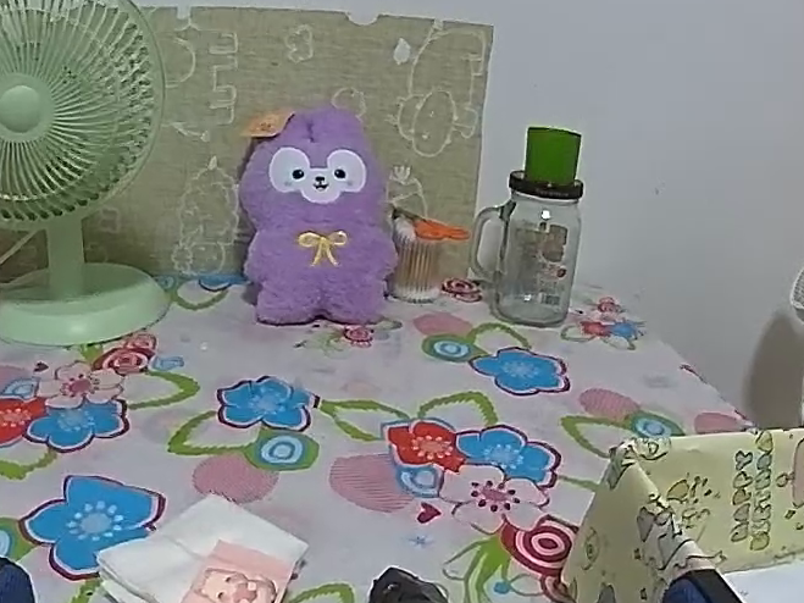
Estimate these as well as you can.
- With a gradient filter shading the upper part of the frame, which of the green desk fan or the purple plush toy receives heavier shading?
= the green desk fan
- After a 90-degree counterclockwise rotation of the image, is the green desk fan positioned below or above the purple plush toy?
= below
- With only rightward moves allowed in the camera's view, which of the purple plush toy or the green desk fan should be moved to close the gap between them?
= the green desk fan
